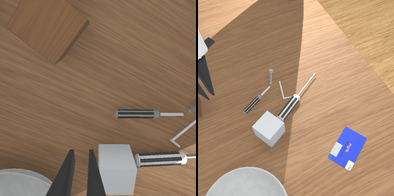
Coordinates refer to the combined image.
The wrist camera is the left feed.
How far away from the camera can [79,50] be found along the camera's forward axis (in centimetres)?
18.4

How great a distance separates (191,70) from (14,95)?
0.769 ft

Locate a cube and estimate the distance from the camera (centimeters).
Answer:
(117, 168), 19.6 centimeters

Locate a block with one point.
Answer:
(48,26)

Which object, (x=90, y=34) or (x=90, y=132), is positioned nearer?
(x=90, y=34)

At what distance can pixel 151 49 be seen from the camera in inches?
7.33

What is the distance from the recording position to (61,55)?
0.139m

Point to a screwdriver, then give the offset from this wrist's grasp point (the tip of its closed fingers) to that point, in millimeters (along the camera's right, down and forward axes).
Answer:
(142,114), offset (70, -18, 103)

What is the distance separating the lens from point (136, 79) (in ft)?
0.655

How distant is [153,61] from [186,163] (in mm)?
188

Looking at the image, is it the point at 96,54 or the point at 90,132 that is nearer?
the point at 96,54

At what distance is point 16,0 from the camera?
163 mm

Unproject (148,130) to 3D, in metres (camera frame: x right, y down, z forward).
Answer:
(0.076, 0.049, 0.232)

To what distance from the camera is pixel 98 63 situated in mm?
191

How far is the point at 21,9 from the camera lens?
0.405 ft

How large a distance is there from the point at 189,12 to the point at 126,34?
0.073 m

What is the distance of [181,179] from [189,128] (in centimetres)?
10.8

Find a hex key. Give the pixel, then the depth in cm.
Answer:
[183, 131], 22.9 cm

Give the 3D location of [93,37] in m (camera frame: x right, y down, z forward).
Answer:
(-0.005, -0.071, 0.179)

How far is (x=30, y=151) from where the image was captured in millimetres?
241

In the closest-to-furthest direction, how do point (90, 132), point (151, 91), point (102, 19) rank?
point (102, 19)
point (151, 91)
point (90, 132)
